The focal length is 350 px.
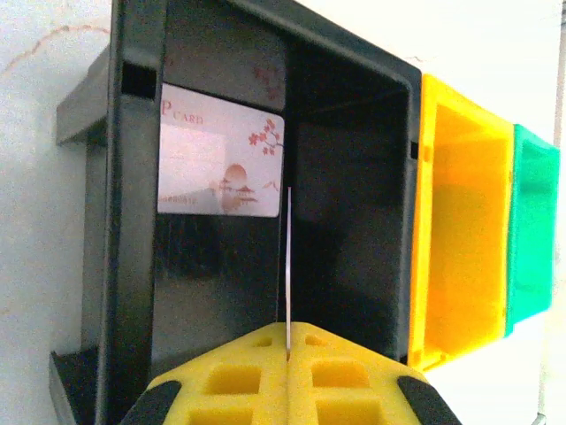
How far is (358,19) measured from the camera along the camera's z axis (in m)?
0.24

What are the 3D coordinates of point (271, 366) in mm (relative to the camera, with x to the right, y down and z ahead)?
(-2, 31, 69)

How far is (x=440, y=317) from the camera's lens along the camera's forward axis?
24.3 centimetres

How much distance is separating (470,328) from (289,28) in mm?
219

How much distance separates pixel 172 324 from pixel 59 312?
1.75 inches

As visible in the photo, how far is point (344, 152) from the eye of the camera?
163 mm

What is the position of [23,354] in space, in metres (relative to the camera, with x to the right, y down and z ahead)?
(-0.094, 0.051, 0.124)

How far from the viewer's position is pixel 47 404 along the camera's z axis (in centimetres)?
12.9

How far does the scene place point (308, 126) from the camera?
0.18m

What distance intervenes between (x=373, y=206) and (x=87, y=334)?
0.12 meters

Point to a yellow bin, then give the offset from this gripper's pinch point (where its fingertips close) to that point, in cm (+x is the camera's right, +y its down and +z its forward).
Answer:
[460, 221], offset (11.8, -2.8, 14.0)

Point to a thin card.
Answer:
(288, 257)

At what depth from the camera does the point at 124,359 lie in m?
0.07

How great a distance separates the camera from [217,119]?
6.36 inches

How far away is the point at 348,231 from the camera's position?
0.16 meters

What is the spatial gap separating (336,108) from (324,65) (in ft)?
0.14

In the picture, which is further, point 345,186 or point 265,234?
point 265,234

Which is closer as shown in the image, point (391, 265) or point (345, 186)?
point (391, 265)

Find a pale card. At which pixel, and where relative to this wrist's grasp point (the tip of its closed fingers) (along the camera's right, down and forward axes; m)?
[221, 150], offset (-0.031, -0.064, 0.070)

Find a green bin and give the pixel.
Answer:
(535, 230)

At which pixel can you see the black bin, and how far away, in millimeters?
[133, 230], 74 millimeters

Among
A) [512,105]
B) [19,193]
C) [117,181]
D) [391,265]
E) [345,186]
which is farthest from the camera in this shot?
[512,105]
